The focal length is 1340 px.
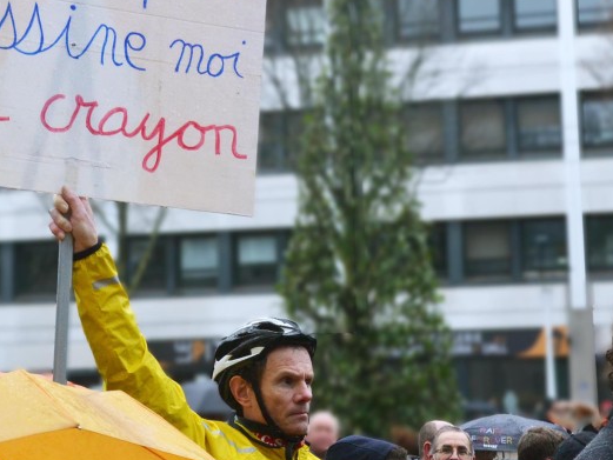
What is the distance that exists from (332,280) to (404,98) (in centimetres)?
431

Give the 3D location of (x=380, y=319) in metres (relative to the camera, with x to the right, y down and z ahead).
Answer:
(1.54, 1.86, 28.17)

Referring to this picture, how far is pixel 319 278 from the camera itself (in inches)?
1111

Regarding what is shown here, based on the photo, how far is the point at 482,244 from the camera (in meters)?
34.0

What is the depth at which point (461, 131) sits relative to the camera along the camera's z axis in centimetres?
3283

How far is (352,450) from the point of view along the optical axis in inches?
207

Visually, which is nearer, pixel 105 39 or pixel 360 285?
pixel 105 39

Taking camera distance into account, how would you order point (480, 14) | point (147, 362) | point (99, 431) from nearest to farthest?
point (99, 431), point (147, 362), point (480, 14)

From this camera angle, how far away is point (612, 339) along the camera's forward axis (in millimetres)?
3002

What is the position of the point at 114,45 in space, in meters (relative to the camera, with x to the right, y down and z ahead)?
(-0.52, -0.50, 3.61)

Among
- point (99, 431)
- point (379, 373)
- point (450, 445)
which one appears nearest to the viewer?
point (99, 431)

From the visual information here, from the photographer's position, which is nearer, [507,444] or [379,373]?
[507,444]

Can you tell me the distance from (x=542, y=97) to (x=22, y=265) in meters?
14.4

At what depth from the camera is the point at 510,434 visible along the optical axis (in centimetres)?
546

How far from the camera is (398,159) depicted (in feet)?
93.5

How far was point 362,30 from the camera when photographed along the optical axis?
28208mm

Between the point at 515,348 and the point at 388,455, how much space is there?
94.8 ft

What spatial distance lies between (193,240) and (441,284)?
259 inches

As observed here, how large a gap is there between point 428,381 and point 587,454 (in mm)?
25252

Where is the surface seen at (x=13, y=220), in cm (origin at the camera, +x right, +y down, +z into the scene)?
(-780, -25, 3556)

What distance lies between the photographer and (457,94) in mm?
32103

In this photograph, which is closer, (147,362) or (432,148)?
(147,362)

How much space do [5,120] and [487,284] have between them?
31116mm
